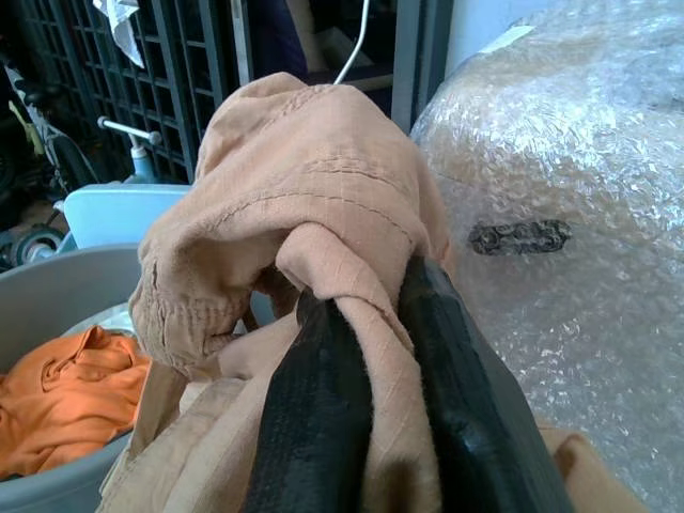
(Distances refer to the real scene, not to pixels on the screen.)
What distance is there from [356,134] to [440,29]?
2.482 feet

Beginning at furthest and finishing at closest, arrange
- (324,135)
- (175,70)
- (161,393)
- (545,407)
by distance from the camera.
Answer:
(175,70), (545,407), (161,393), (324,135)

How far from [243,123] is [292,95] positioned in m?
0.02

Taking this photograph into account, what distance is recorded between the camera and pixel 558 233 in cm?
21.9

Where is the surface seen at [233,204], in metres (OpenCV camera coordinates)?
(-0.024, -0.010, 0.096)

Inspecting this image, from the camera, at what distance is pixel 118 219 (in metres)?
0.57

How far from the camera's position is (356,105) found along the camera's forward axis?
0.13 meters

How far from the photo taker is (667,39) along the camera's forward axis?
19.0 centimetres

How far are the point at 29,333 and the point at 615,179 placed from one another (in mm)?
603

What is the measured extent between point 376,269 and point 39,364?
52.3 centimetres

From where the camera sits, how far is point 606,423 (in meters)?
0.22

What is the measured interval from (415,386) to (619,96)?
0.644 feet

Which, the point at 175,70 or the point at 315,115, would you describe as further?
the point at 175,70

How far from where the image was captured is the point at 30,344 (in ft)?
1.70

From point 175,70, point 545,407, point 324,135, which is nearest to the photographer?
point 324,135

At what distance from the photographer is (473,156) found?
0.25 meters

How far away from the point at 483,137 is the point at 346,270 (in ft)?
0.66

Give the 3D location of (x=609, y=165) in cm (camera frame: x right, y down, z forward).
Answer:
(12.2, -3.9, 19.8)

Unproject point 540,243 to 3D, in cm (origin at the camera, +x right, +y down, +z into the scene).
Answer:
(10.3, -0.4, 22.6)

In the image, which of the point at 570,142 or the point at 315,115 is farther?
the point at 570,142

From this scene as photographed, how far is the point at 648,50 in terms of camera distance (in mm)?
190

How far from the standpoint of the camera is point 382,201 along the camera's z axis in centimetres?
8.3

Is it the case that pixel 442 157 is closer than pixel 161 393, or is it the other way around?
pixel 161 393
